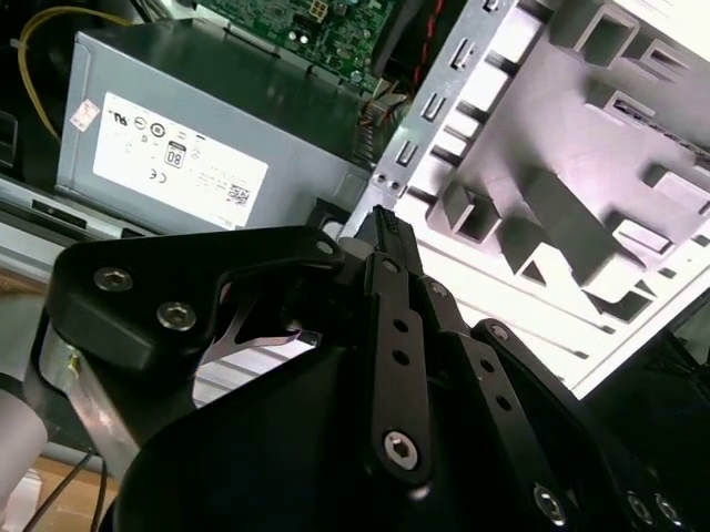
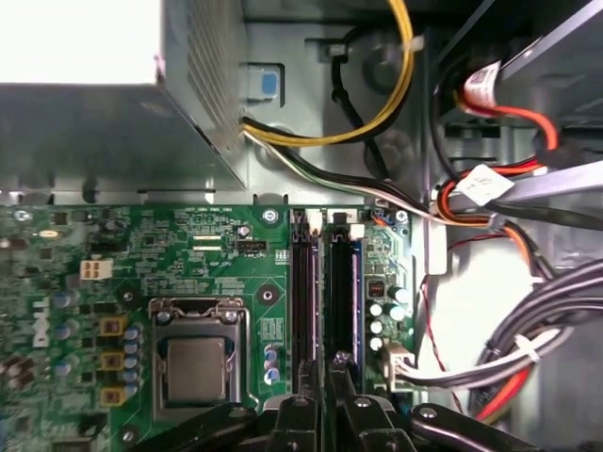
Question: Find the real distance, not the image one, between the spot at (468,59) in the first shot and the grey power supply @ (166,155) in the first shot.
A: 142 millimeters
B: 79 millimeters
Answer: A

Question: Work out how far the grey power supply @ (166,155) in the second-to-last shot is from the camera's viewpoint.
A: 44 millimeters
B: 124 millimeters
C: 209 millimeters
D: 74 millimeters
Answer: C

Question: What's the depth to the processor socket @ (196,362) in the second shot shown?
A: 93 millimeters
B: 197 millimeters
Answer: B

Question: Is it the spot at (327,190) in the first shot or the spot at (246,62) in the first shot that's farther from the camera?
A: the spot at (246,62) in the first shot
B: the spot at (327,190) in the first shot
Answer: A

